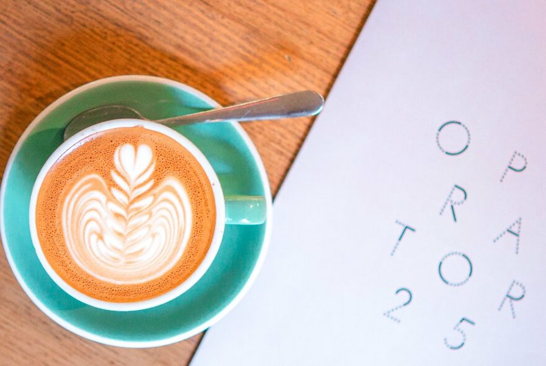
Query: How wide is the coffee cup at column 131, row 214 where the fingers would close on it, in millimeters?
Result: 92 millimeters
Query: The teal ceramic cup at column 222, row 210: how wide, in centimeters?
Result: 8.8 centimeters
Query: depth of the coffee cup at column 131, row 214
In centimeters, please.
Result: 37.2 centimeters
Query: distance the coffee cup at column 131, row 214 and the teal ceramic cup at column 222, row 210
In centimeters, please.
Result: 4.5 centimeters
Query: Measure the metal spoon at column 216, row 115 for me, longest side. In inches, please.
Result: 4.9 inches
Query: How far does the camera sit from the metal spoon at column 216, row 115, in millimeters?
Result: 377 millimeters
